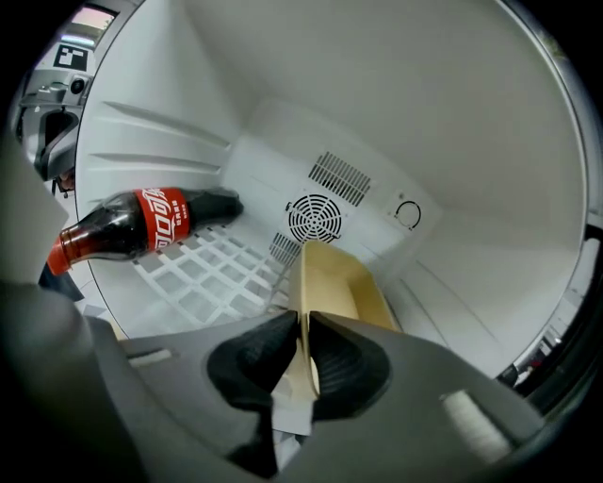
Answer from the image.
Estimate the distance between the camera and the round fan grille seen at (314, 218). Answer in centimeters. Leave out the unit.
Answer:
22.3
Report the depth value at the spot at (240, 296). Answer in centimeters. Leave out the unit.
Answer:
14.2
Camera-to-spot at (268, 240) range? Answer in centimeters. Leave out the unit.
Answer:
24.6
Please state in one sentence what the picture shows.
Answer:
The picture shows a gripper grasping a pale yellow container inside a white, vented compartment, with a bottle of dark liquid lying to the left.
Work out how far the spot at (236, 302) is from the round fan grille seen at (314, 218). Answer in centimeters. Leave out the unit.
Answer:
16.0
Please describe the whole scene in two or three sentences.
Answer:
A gripper with dark fingertips holds the edge of a pale yellow container inside a white compartment that resembles a refrigerator or freezer interior. A bottle of dark liquid with a red label and a red cap lies on its side to the left, near a white lattice rack. Vents and a round grille are visible on the back wall.
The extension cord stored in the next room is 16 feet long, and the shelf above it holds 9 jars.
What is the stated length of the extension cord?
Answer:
The extension cord is stated to be 16 feet long.
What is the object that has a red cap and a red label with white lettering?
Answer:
A bottle of dark soda
